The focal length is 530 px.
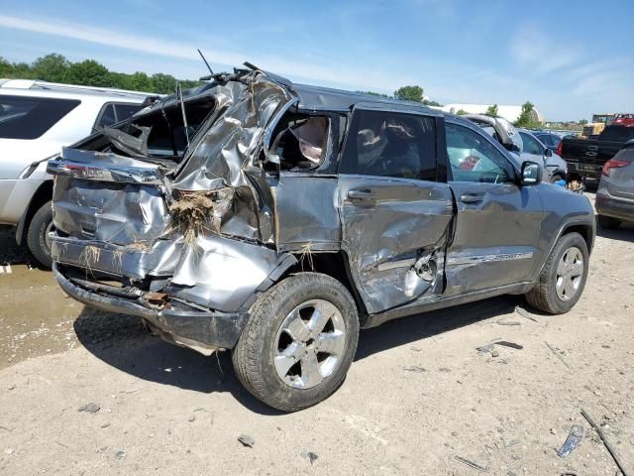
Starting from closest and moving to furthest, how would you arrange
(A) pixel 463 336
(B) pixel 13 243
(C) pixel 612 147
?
(A) pixel 463 336, (B) pixel 13 243, (C) pixel 612 147

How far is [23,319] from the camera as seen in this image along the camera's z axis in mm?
4488

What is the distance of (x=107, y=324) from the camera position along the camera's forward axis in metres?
4.45

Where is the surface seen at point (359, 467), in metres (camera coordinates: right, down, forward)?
(0.22, 1.22, 2.82)

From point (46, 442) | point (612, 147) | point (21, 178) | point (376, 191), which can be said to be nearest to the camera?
point (46, 442)

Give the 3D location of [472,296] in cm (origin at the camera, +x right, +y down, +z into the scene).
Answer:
(126, 47, 428)

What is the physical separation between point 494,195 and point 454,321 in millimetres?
1324

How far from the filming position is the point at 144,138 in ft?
13.5

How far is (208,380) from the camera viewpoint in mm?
3645

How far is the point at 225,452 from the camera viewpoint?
288 cm

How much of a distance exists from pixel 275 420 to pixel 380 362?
1.11 metres

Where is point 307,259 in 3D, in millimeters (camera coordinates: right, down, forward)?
(-58, 131, 3244)

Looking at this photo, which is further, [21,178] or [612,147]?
[612,147]

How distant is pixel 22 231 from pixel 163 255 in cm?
340

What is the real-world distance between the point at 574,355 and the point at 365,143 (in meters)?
2.53

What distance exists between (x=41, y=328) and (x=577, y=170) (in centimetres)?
1337

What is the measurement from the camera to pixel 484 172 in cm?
437

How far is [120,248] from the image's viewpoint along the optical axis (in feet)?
9.96

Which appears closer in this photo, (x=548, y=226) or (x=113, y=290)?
(x=113, y=290)

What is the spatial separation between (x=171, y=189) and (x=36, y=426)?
1.57 m

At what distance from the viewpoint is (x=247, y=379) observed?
2.99m

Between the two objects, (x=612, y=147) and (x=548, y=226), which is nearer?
(x=548, y=226)

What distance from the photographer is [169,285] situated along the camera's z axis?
2.92 m
